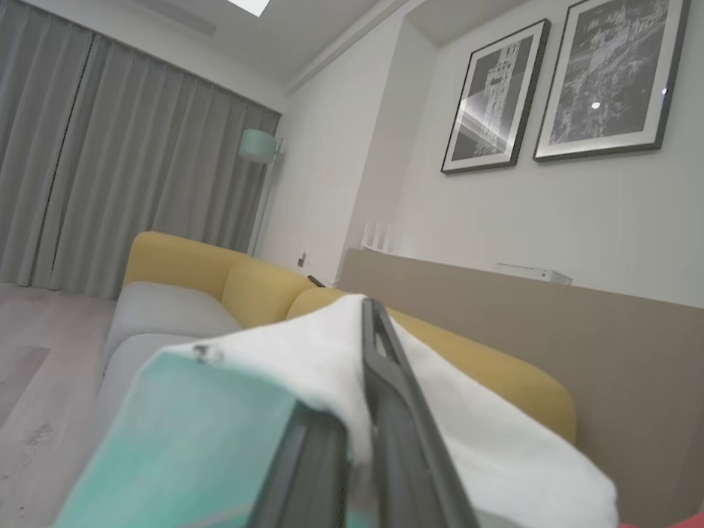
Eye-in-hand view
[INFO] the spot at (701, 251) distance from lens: 35.7 inches
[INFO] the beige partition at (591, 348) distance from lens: 33.0 inches
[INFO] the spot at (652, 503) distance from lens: 26.2 inches
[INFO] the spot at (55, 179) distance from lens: 111.4 inches
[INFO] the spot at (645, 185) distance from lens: 41.7 inches
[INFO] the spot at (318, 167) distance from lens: 98.6 inches
